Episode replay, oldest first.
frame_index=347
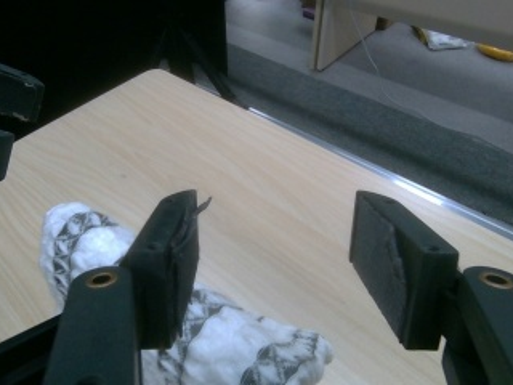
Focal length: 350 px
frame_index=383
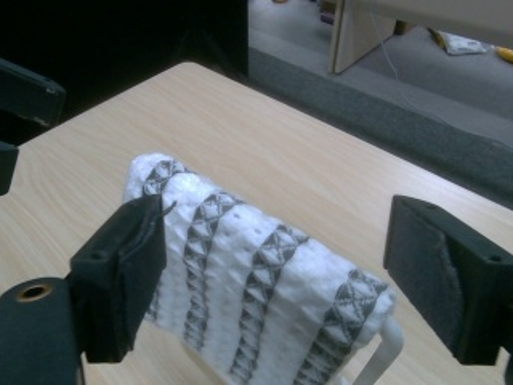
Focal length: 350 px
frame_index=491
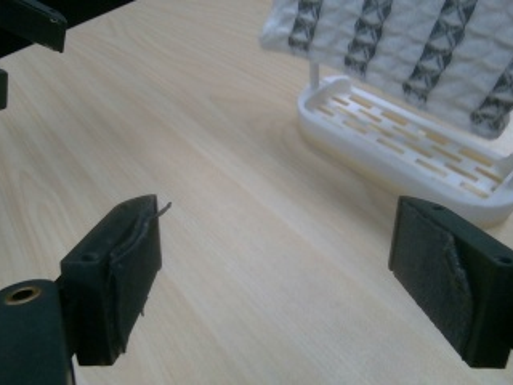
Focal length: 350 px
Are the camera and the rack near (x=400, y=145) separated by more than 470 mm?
no
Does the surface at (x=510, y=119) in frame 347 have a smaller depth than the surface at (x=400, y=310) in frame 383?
no
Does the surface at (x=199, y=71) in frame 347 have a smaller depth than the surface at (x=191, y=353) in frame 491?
no
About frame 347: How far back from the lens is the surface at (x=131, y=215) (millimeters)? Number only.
406
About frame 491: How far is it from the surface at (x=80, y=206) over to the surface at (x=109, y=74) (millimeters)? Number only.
187
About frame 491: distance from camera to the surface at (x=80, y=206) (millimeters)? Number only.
261
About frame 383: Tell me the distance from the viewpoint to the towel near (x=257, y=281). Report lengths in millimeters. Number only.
148
